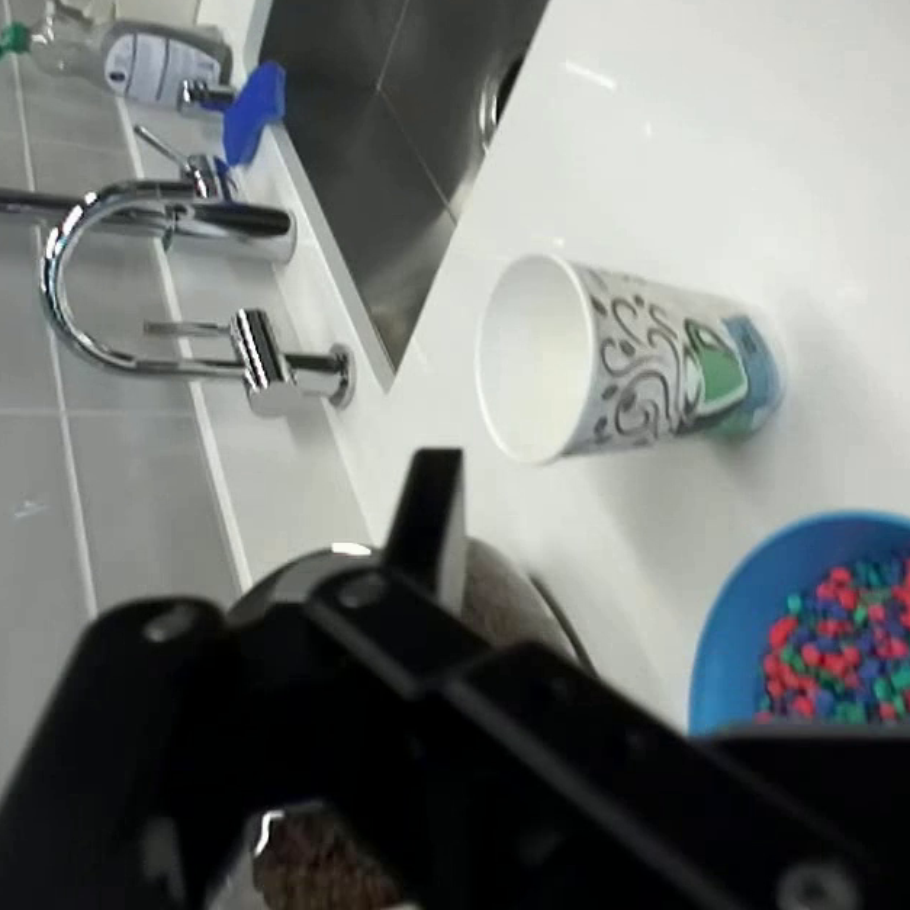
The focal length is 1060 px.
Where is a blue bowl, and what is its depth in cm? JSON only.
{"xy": [836, 537], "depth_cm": 36.5}
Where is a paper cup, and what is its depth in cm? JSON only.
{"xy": [623, 360], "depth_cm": 40.1}
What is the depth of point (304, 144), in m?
1.10
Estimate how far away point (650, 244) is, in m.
0.55
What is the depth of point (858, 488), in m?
0.43
